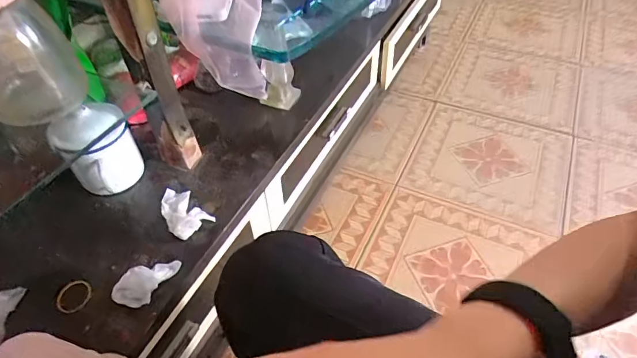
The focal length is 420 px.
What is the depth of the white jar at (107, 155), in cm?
65.2
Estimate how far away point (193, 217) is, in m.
0.63
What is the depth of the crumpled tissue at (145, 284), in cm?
55.4
